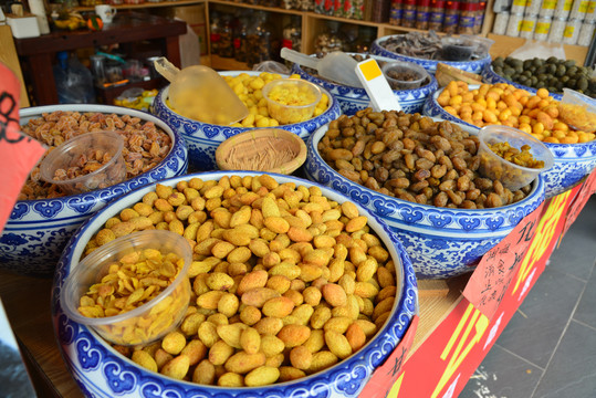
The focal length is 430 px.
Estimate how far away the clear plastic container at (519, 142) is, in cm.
99.2
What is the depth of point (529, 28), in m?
2.562
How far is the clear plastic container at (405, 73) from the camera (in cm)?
151.6
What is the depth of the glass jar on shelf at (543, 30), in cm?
253.7
